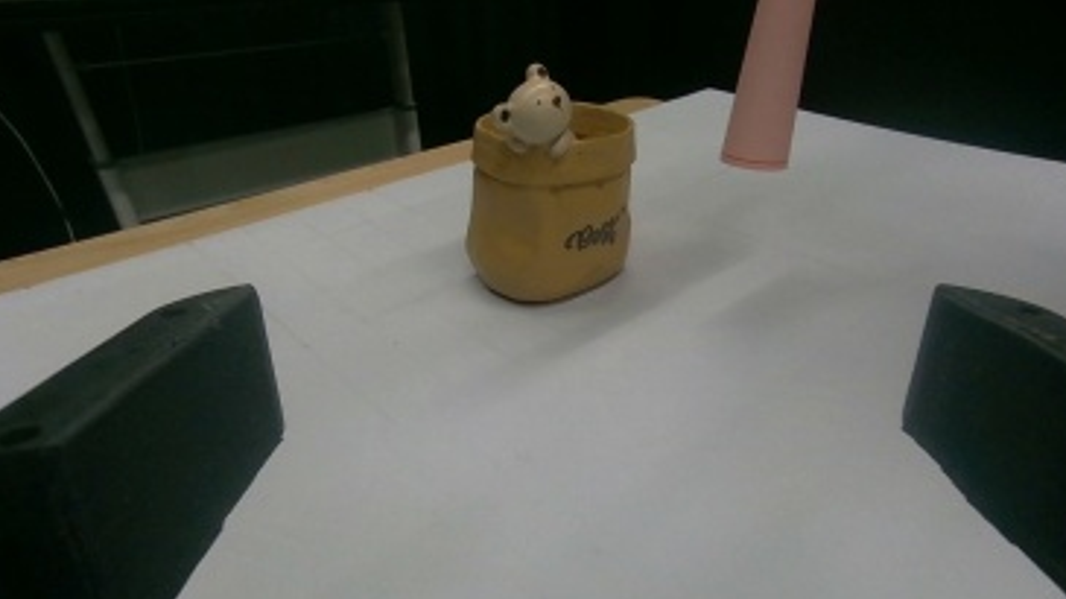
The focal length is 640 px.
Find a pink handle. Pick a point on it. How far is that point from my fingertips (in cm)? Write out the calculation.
Where the fingertips would meet: at (589, 321), depth ≈ 10.8 cm
Pink handle: at (754, 138), depth ≈ 27.4 cm
Ahead = object depth - fingertip depth = 27.4 - 10.8 = 16.6 cm
Right of the fingertips ≈ 7.9 cm
Down from the fingertips ≈ -8.6 cm
Distance = √(ahead² + right² + down²) = √(16.6² + 7.9² + (-8.6)²) = 20.3 cm
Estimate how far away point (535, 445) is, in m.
0.23
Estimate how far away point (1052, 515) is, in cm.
7.0
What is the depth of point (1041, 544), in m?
0.07
